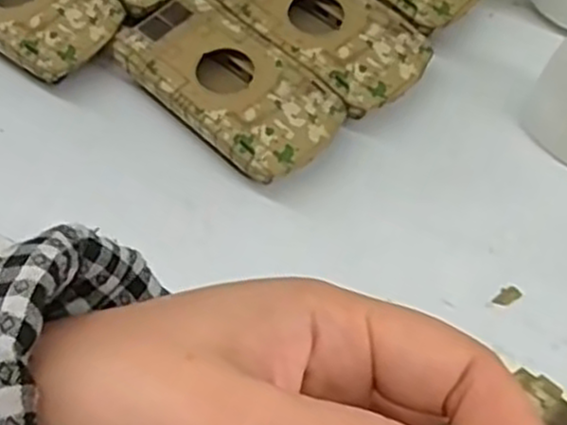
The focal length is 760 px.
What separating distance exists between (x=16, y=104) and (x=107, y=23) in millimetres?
54

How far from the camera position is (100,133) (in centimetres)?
32.6

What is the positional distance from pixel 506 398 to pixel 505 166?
0.173 m

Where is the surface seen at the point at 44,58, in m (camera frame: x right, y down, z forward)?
(-0.103, -0.066, 0.317)

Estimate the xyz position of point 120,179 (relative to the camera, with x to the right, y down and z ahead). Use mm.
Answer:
(-70, -14, 323)

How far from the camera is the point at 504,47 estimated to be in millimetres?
353

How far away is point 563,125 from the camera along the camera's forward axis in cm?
31.6

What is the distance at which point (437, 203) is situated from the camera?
1.031 ft

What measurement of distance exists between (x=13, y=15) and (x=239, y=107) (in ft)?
0.368

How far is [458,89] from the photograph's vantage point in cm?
33.7

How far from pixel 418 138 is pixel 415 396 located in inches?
6.68

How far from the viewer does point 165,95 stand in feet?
1.019

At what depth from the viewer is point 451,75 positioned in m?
0.341

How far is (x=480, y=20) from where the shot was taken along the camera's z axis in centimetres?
36.2

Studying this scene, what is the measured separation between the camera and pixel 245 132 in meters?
0.299

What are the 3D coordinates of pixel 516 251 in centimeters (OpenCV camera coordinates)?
(9.0, 1.5, 30.5)

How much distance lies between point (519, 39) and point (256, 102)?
0.439 feet

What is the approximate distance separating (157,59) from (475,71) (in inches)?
5.52
